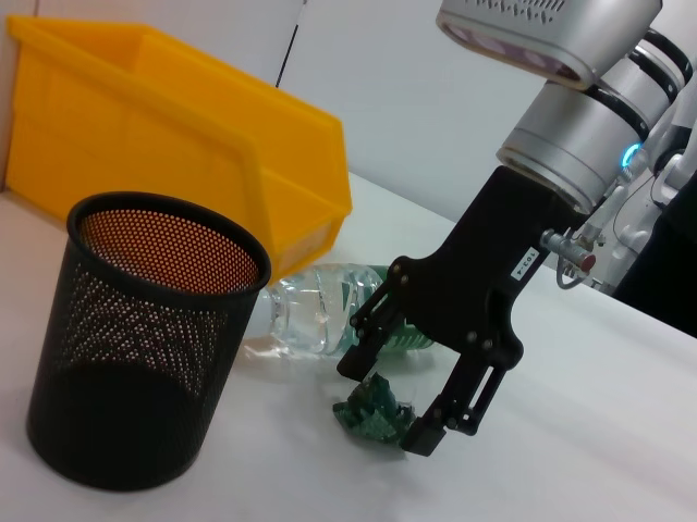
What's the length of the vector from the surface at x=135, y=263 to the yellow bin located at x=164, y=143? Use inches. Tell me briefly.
Approximately 4 in.

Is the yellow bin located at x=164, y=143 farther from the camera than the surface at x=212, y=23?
No

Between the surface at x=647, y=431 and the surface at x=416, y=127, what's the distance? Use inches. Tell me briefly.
17 in

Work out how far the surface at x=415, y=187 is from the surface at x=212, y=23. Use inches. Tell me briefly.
Somewhere around 13 in.

